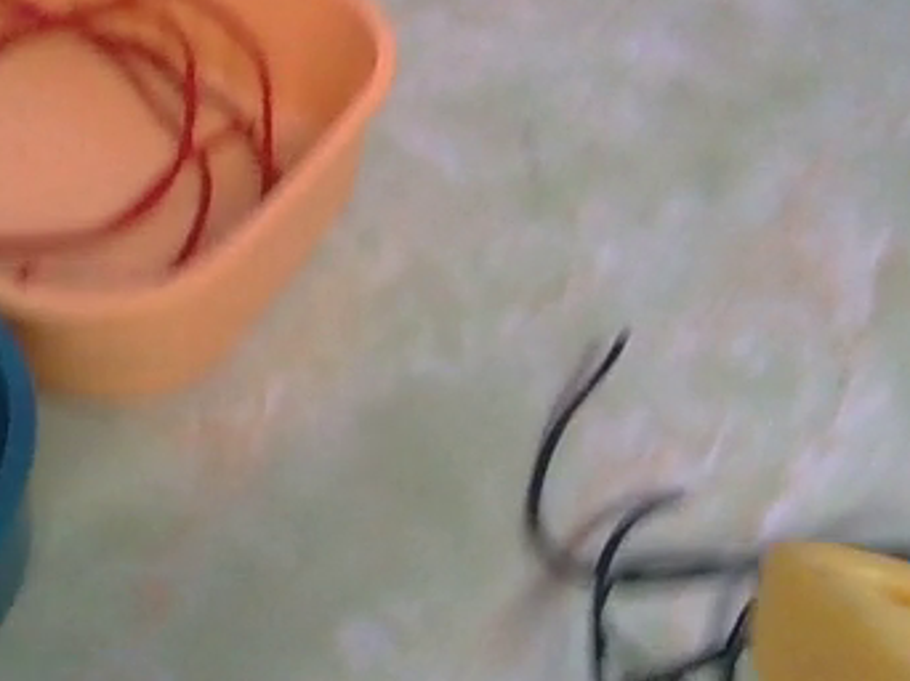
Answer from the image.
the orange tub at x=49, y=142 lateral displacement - Left 117 mm
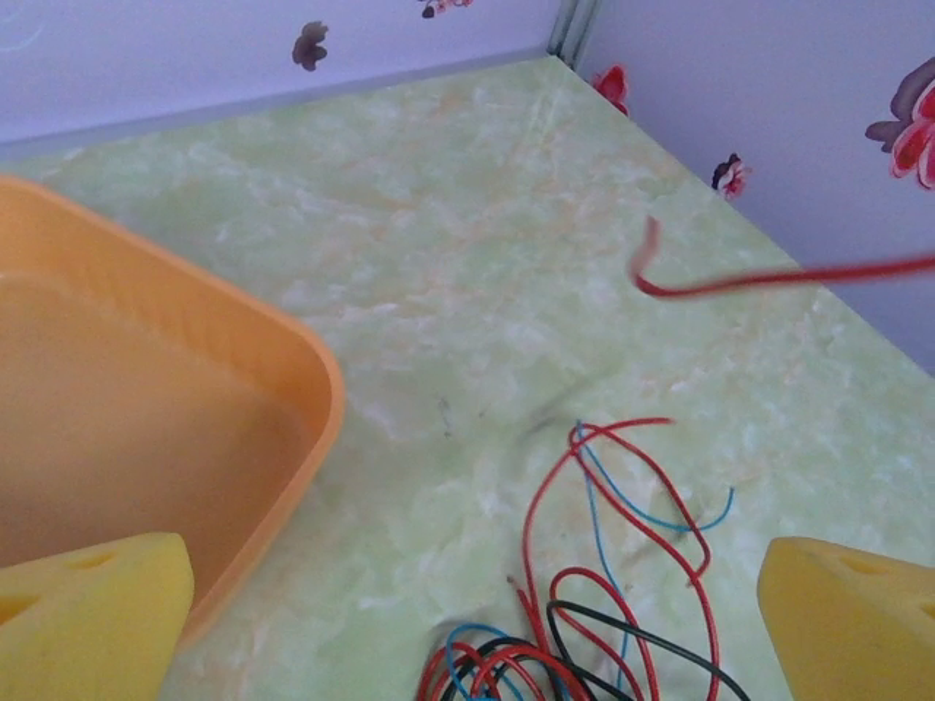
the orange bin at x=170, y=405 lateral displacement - Left 160 mm
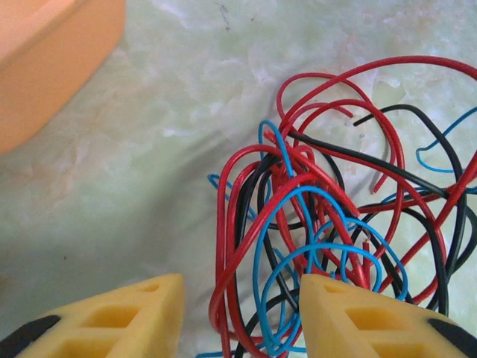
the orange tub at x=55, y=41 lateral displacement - Left 73 mm
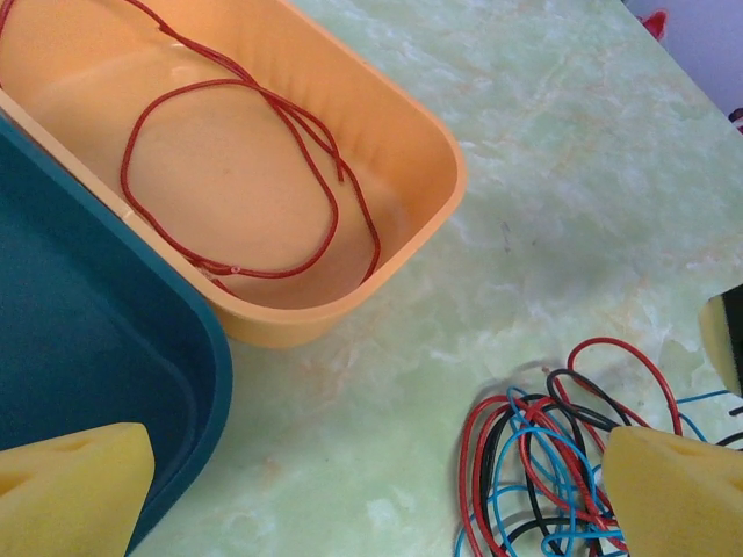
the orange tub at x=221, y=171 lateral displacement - Left 96 mm
